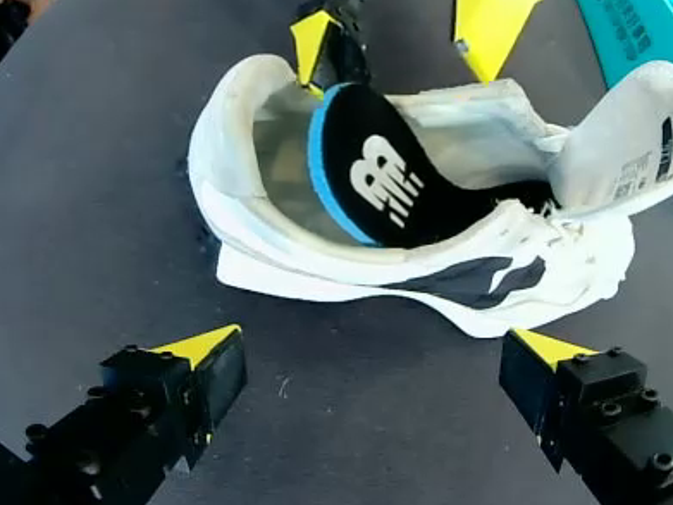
What's the distance between the tongue at column 670, row 133 and point column 401, row 21, in m? The vector from the tongue at column 670, row 133 to point column 401, row 21 has a length of 0.264 m.
which is nearer, the tongue at column 670, row 133 or point column 598, row 87 Of the tongue at column 670, row 133 and point column 598, row 87, nearest the camera position is the tongue at column 670, row 133.
Is the distance from the camera to point column 401, row 21 greater than the distance to point column 339, row 447? Yep
Can you estimate how far point column 598, row 87 is from point column 284, row 430, in m? The vector from point column 284, row 430 to point column 598, row 87 has a length of 0.468 m.
What distance is point column 494, row 236 from the camera at, in m? The camera sees point column 494, row 236 at a depth of 0.118 m.
Camera-to-point column 475, row 412 range, in m? Measured from the camera, point column 475, row 412 is 0.205 m away.
depth of point column 284, row 430
[m] Point column 284, row 430 appears at a camera distance of 0.186 m.
